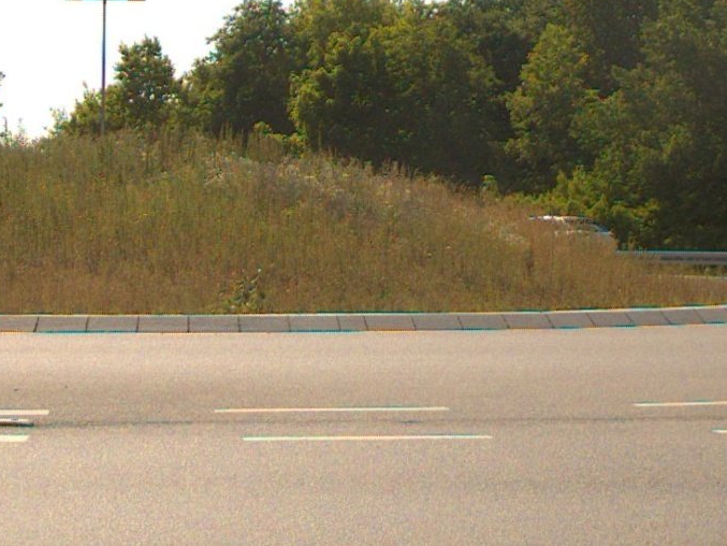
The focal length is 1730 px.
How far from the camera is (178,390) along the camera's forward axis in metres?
12.5

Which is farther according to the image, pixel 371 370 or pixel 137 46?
pixel 137 46

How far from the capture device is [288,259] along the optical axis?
78.4 feet

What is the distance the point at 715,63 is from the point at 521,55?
1648cm

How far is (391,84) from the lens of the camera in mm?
71448

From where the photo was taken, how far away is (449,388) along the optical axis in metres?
12.8

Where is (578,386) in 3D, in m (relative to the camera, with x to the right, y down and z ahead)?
(1.59, 0.79, 13.00)

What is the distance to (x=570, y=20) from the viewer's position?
7372cm

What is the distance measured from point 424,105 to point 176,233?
4670 centimetres

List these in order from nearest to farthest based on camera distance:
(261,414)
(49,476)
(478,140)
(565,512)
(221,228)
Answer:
(565,512) → (49,476) → (261,414) → (221,228) → (478,140)

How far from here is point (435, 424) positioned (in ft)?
36.0

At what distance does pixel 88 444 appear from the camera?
386 inches

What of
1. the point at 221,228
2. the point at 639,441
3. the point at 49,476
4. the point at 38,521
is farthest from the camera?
the point at 221,228

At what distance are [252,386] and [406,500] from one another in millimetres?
4754

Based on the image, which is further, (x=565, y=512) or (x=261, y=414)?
(x=261, y=414)

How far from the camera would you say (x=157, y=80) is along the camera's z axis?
77.7 meters

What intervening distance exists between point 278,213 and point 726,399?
43.9 feet

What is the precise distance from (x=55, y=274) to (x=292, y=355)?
29.9 ft

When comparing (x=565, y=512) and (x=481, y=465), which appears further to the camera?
(x=481, y=465)

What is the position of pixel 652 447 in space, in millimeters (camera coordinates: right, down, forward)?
(1638, 939, 9986)

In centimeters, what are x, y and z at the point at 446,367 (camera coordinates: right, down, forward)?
(67, 73, 1430)

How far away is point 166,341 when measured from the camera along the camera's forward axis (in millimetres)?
16383

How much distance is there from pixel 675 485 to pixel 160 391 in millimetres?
4744
